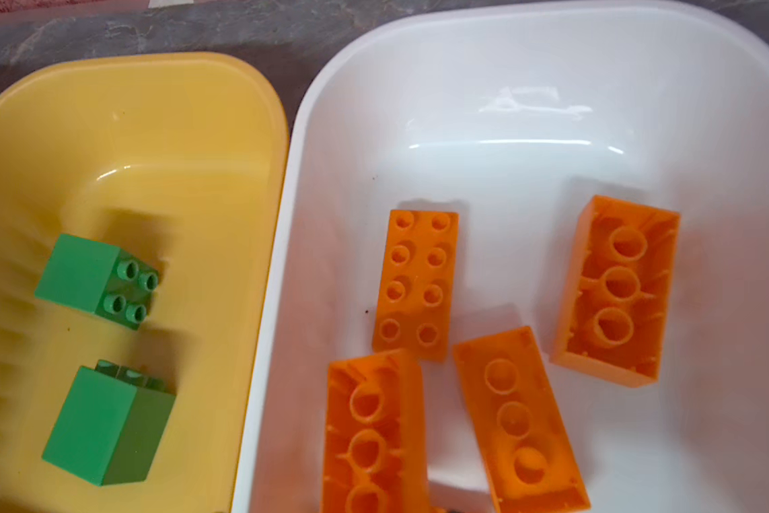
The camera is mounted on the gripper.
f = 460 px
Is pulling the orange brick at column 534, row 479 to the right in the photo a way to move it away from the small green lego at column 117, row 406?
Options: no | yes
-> yes
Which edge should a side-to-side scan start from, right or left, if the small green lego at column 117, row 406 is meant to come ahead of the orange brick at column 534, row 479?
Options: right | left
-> left
